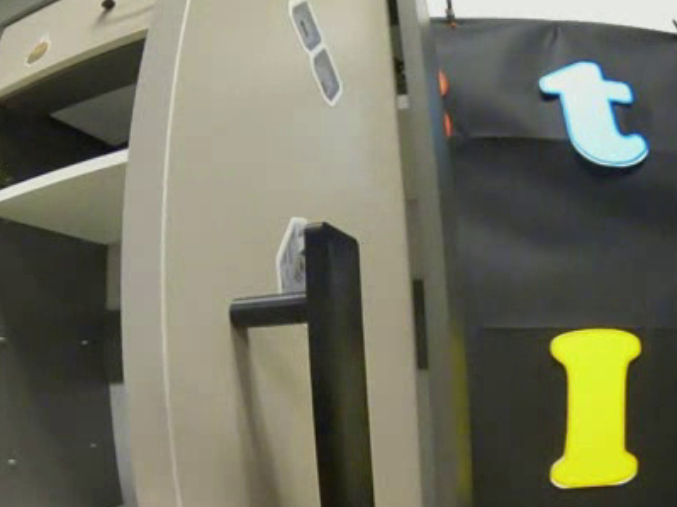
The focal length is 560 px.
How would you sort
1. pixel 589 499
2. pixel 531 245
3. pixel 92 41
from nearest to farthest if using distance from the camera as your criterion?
pixel 92 41, pixel 589 499, pixel 531 245

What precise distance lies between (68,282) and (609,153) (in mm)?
970

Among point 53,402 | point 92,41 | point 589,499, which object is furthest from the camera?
point 589,499

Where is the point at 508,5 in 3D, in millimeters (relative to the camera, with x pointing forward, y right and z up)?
(1243, 415, 760)

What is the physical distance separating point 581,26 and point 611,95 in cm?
26.3

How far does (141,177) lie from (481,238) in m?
0.828

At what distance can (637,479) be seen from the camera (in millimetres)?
705

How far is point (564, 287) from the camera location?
2.771ft

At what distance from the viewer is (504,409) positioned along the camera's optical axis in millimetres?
780

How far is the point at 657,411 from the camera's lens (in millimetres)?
737

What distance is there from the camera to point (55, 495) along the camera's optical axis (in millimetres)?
547

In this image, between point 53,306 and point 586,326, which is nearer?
point 53,306

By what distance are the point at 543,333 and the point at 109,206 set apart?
670 mm

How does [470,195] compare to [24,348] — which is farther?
[470,195]

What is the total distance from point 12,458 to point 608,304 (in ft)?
2.970

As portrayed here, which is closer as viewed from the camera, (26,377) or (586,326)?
(26,377)

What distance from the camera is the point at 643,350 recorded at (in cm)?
77.9

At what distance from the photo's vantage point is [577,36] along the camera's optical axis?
111.2 centimetres

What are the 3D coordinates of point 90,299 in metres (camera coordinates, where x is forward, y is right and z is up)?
(0.715, -0.353, -0.060)

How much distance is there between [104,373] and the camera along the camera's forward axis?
0.710 metres

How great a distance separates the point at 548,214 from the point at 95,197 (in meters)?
0.722

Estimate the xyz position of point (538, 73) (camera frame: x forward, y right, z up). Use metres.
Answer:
(1.081, 0.421, 0.467)

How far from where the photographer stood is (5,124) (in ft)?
1.937
